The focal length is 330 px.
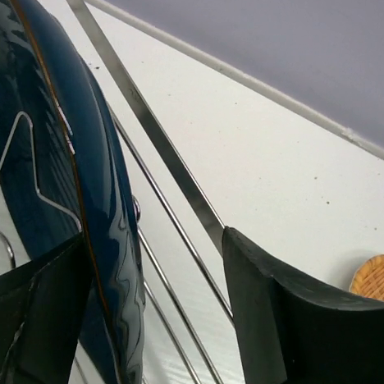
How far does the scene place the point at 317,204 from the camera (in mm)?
363

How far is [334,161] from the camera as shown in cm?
41.6

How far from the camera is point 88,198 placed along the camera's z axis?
91mm

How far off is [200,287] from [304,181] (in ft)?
0.616

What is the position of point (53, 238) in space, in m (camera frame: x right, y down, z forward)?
(-0.078, 0.026, 0.177)

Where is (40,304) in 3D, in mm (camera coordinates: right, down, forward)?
(-42, 31, 86)

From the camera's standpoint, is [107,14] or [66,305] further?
[107,14]

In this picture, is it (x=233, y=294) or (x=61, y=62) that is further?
(x=233, y=294)

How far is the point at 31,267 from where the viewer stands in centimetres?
9.5

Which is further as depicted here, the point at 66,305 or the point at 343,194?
the point at 343,194

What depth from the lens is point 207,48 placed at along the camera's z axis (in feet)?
1.384

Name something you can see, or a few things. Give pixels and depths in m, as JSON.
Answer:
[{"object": "dark blue plate", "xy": [53, 160], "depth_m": 0.147}]

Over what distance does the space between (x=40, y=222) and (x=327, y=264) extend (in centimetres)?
27.0

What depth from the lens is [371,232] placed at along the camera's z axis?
0.381 metres

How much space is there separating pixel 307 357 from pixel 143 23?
42.0 centimetres

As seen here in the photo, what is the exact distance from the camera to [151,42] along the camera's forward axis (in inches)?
14.87

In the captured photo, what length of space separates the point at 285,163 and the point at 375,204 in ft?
0.432

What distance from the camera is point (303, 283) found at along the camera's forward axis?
8.5cm
